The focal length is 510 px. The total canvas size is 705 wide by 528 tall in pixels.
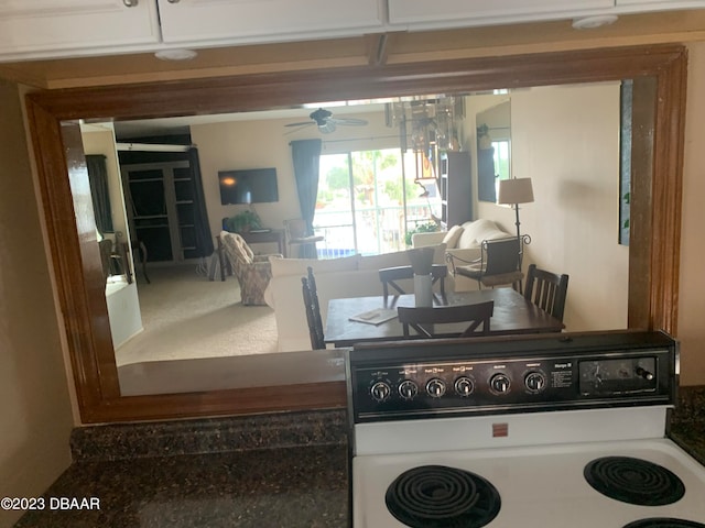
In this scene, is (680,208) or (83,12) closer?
(83,12)

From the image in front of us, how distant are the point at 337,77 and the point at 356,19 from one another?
11.0 inches

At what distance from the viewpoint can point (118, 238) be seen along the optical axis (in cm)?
522

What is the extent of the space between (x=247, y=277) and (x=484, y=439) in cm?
512

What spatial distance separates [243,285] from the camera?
6.11 m

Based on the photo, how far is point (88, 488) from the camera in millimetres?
1076

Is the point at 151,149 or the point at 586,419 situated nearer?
the point at 586,419

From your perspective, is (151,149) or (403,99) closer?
(403,99)

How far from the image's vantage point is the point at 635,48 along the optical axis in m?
1.07

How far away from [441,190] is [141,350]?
15.3 ft

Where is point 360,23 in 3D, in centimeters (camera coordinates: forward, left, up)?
(81, -1, 38)

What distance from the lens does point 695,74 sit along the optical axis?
1104 mm

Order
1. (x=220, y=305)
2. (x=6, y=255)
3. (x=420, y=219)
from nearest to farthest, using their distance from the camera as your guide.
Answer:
(x=6, y=255)
(x=220, y=305)
(x=420, y=219)

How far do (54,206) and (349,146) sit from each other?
7.15 metres

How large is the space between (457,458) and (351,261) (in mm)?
2984

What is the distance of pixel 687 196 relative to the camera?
1147 mm

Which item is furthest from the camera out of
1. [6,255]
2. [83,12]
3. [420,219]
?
[420,219]

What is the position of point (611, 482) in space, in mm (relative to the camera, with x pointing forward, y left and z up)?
(1019, -520, -438)

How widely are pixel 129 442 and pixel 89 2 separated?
93 centimetres

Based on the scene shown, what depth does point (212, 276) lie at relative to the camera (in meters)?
7.73

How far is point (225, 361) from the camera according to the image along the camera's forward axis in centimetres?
157

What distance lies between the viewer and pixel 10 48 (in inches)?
31.9

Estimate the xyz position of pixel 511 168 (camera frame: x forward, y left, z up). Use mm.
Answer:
(5406, -1693, 1013)
